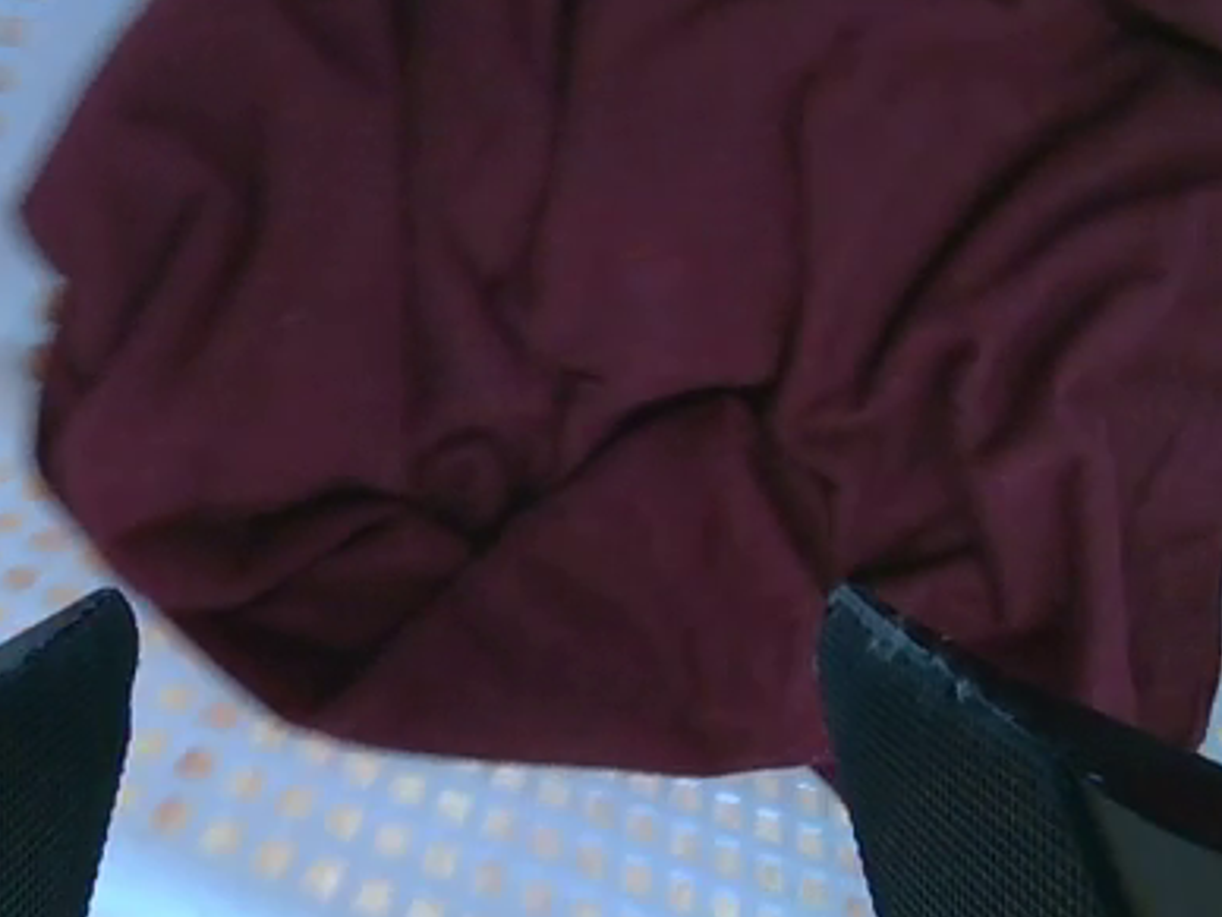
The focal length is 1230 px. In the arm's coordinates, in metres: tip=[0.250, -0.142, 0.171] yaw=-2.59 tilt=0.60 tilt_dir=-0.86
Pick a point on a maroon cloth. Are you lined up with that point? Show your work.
Maroon cloth: at (609, 225)
Going straight down, the gripper lands at: (545, 415)
Error right in the picture ≈ 0.013 m
Error up in the picture ≈ 0.041 m
Picture right, in the arm's axes = (cos(yaw), sin(yaw)) = (cos(-2.59), sin(-2.59)) = (-0.852, -0.524)
Picture up, in the arm's axes = (-sin(yaw), cos(yaw)) = (0.524, -0.852)
Move = error right * picture right + error up * picture up = 0.013 * (-0.852, -0.524) + 0.041 * (0.524, -0.852) = (0.010, -0.042) m
New position = tip + move = (0.250, -0.142) + (0.010, -0.042) = (0.260, -0.184) m
Length of the move = sqrt(0.010^2 + (-0.042)^2) = 0.043 m
Lined up (within 0.02 m)? 0.043 >= 0.02, so no
